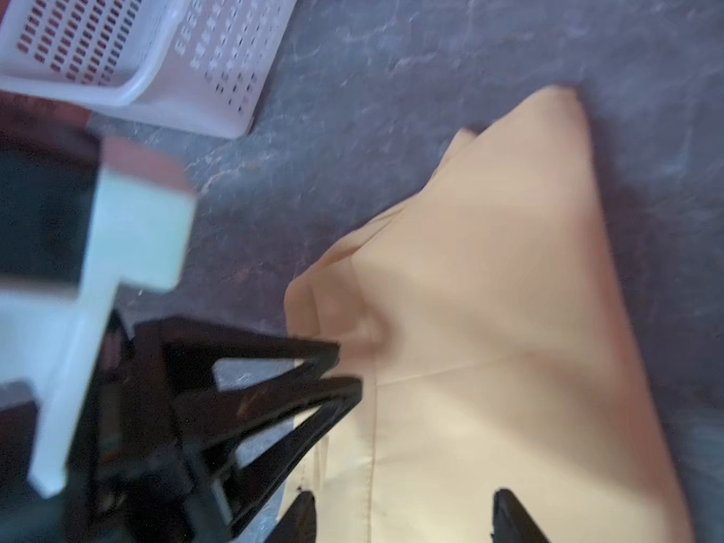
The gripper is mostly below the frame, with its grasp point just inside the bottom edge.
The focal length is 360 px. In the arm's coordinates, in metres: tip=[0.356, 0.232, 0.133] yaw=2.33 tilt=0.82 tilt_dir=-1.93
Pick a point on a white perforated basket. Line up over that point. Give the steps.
White perforated basket: at (169, 63)
Spot straight below the gripper: (476, 473)
Error right in the picture: about -0.185 m
Error up in the picture: about 0.242 m
Picture right, in the arm's axes = (cos(yaw), sin(yaw)) = (cos(2.33), sin(2.33)) = (-0.688, 0.725)
Picture up, in the arm's axes = (-sin(yaw), cos(yaw)) = (-0.725, -0.688)
Move = error right * picture right + error up * picture up = -0.185 * (-0.688, 0.725) + 0.242 * (-0.725, -0.688) = (-0.048, -0.301) m
Target = tip + move = (0.356, 0.232) + (-0.048, -0.301) = (0.308, -0.069) m
Distance to move = sqrt((-0.048)^2 + (-0.301)^2) = 0.305 m
Already lined up (within 0.02 m)? 0.305 >= 0.02, so no
